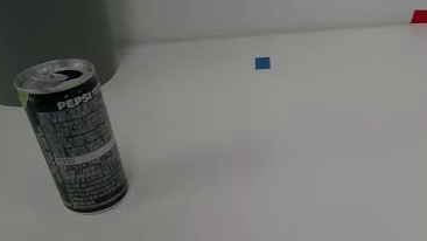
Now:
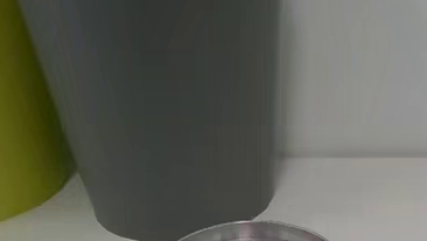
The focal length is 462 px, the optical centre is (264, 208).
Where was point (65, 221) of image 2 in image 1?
out of view
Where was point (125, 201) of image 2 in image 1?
[5, 79]
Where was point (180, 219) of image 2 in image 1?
hidden
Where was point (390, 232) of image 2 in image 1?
[186, 85]
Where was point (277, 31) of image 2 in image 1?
out of view
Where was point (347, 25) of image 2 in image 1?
out of view
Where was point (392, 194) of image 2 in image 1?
[195, 63]
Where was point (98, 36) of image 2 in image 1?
out of view
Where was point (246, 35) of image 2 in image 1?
out of view
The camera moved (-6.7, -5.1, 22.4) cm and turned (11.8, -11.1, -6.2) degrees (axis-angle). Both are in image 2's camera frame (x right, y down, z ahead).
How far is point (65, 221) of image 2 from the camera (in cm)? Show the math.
In image 1: out of view, so can't triangulate
Estimated depth ≈ 38.8 cm
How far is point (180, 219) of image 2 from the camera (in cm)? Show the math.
In image 1: hidden, so can't triangulate
Estimated depth ≈ 33.9 cm
